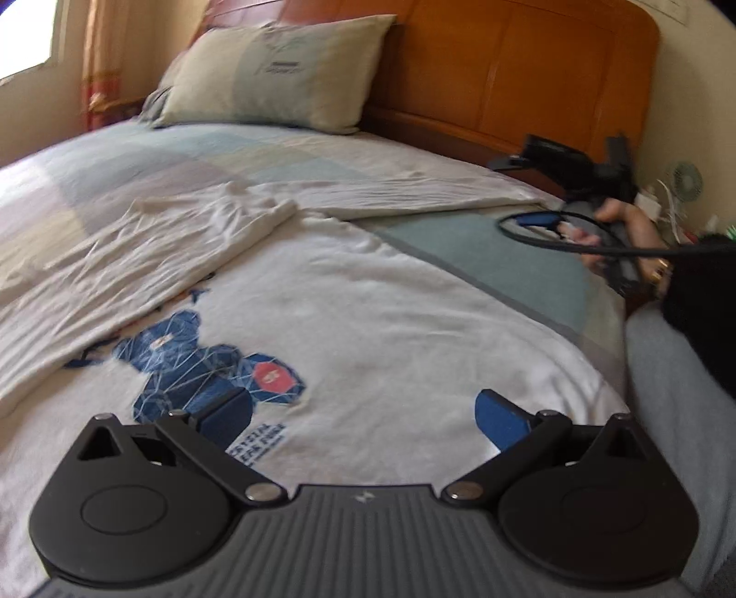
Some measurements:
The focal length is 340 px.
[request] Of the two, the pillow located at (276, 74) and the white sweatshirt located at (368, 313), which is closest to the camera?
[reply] The white sweatshirt
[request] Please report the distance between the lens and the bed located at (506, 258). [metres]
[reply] ~0.360 m
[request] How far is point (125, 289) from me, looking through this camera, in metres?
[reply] ~0.227 m
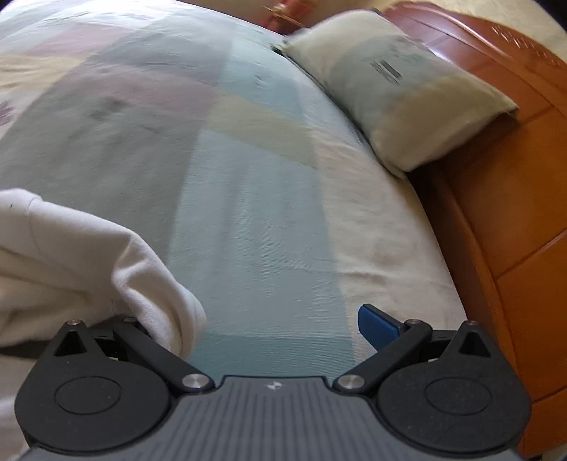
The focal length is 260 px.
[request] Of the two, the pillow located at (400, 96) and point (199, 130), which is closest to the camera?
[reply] Point (199, 130)
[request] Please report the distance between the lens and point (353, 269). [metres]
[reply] ~0.284 m
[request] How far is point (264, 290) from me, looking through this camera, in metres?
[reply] ~0.222 m
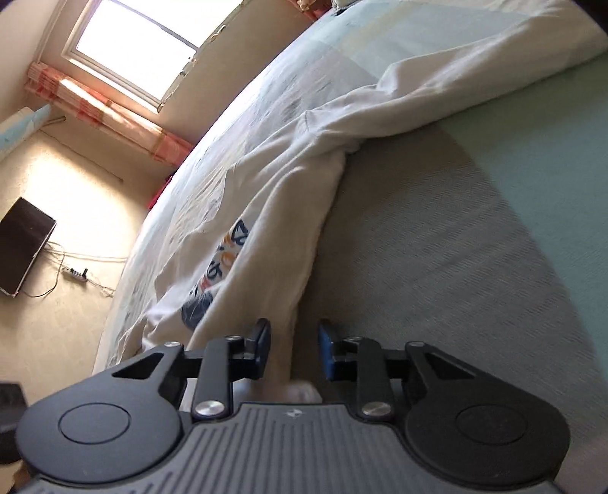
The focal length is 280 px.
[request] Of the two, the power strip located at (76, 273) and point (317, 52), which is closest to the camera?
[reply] Point (317, 52)
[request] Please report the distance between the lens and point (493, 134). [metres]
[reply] ~0.121 m
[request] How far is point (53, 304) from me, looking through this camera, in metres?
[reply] ~1.398 m
